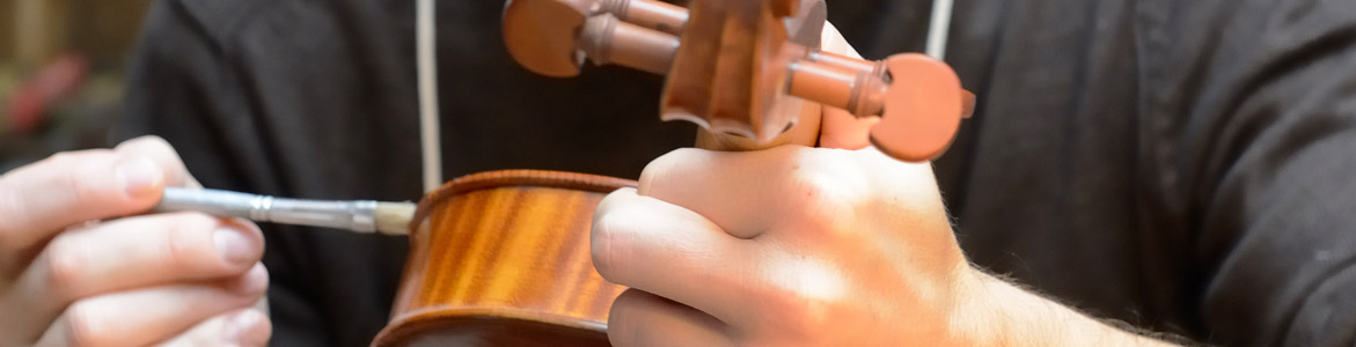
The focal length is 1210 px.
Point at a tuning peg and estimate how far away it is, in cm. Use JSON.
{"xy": [889, 96], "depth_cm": 26.3}
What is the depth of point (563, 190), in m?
0.384
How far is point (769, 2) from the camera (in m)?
0.260
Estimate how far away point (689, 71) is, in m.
0.266
